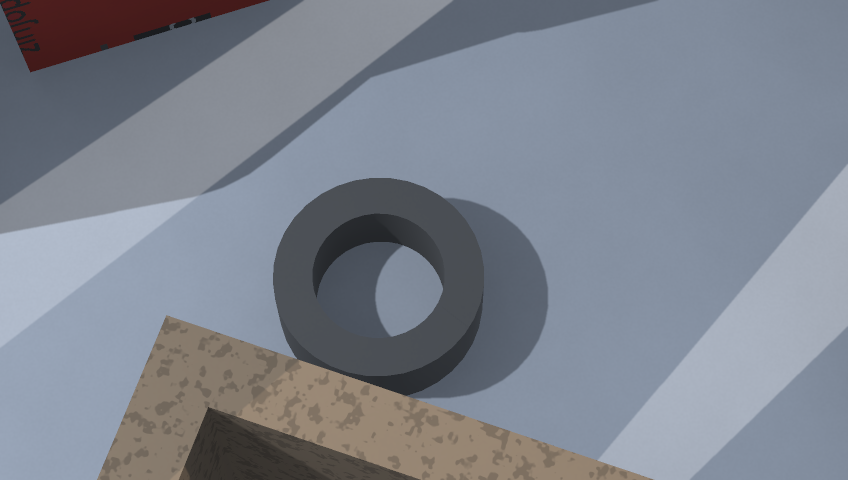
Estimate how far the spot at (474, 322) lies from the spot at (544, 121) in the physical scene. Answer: 6.5 cm
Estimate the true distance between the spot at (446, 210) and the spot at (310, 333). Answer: 4.5 cm
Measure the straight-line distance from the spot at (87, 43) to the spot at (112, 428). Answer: 10.2 cm
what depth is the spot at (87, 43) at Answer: 50.7 cm
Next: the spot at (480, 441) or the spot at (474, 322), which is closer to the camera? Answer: the spot at (480, 441)
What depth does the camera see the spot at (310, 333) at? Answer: 46.5 cm
